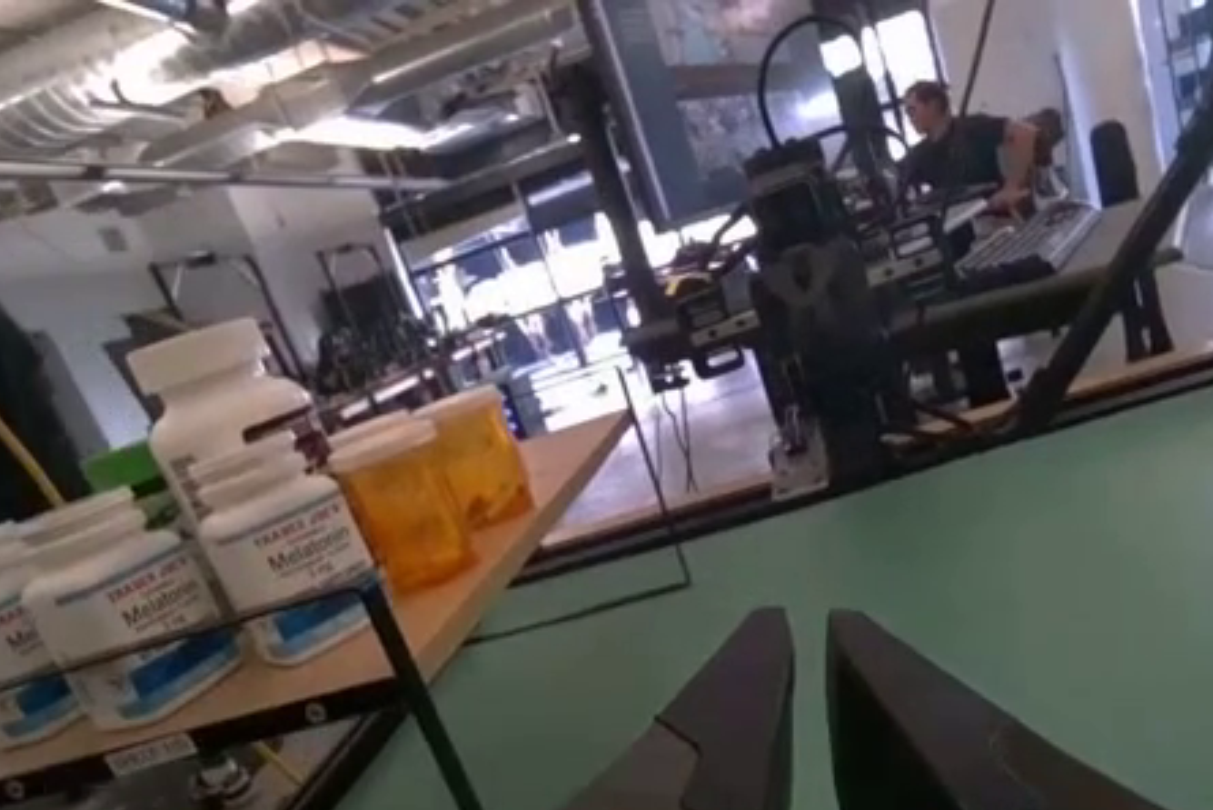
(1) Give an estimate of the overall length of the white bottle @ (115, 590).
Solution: approx. 7.7 cm
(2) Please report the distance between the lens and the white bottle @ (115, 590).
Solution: approx. 31.7 cm
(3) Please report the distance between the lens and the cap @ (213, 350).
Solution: approx. 35.9 cm
